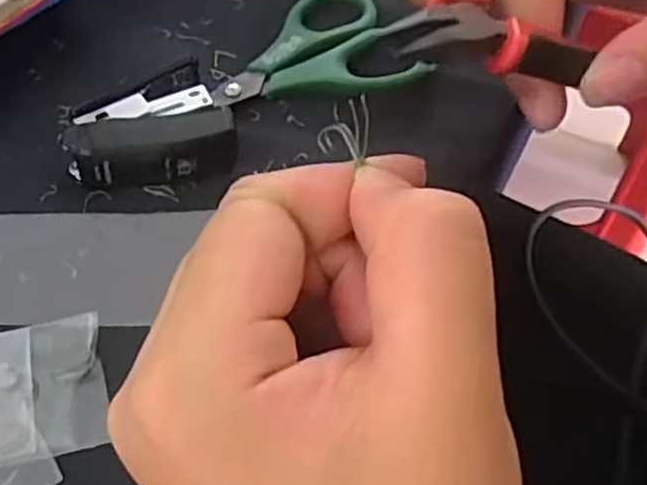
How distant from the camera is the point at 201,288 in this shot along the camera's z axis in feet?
0.449

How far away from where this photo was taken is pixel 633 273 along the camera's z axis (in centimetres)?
46.5

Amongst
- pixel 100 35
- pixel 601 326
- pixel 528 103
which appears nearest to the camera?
pixel 528 103

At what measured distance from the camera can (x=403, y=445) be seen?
0.433 feet

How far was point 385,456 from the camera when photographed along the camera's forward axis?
0.131 meters

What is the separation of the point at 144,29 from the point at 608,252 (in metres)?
0.316

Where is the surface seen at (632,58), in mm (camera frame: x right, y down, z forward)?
(77, -47, 200)

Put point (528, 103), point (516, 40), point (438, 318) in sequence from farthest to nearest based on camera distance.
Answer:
1. point (528, 103)
2. point (516, 40)
3. point (438, 318)

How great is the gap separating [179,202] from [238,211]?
0.097 m

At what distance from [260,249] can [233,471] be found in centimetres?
4.1

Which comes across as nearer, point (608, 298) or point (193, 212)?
point (193, 212)

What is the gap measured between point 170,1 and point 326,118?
0.293ft

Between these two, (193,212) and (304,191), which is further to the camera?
(193,212)

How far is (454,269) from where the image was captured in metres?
0.139

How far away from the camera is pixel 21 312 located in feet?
0.691

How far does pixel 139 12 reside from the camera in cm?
29.0

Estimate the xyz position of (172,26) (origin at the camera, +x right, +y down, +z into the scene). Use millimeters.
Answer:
(-61, -87, 287)

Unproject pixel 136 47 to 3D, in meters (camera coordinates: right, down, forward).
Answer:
(-0.074, -0.077, 0.281)

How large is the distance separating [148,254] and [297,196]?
0.088m

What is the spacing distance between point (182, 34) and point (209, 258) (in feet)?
0.567

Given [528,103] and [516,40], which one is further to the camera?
[528,103]

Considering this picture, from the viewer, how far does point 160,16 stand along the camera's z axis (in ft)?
0.952

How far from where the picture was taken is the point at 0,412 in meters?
0.194
